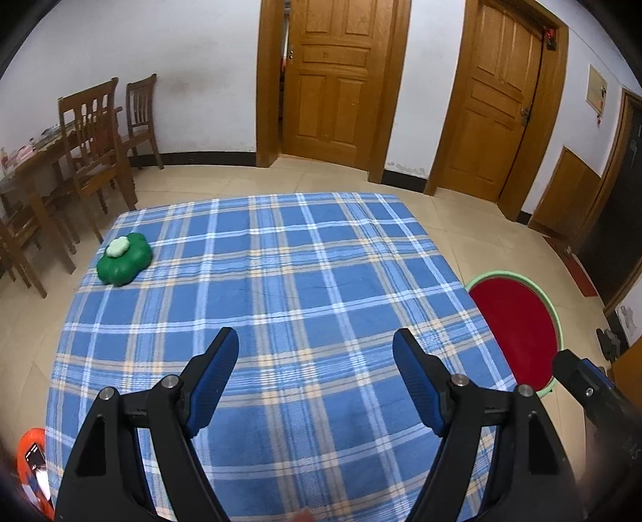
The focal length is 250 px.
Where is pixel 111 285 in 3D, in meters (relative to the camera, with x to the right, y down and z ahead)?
(-0.287, 0.027, 0.252)

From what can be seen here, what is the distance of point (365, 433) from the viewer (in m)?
0.173

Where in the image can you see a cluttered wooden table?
[96, 141]

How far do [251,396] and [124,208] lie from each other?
1.893 metres

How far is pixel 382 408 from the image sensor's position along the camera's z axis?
7.47 inches

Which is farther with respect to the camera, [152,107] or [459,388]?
[152,107]

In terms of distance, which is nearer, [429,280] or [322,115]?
[429,280]

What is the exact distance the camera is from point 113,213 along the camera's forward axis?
52.05 inches

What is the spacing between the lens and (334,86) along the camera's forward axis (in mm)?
1526

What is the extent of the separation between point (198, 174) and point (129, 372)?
1.920 meters

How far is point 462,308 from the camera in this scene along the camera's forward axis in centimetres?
27.5

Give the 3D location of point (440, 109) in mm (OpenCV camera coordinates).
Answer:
(830, -1061, 1279)

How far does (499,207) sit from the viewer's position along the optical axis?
72.23 inches

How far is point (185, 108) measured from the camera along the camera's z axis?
1.490m

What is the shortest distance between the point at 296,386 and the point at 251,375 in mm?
43

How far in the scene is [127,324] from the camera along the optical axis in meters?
0.220

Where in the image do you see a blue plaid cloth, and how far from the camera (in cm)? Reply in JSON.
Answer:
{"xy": [301, 281], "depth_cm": 29.1}

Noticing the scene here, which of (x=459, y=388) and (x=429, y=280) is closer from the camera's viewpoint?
(x=459, y=388)

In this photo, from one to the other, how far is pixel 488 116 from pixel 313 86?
143.7 cm
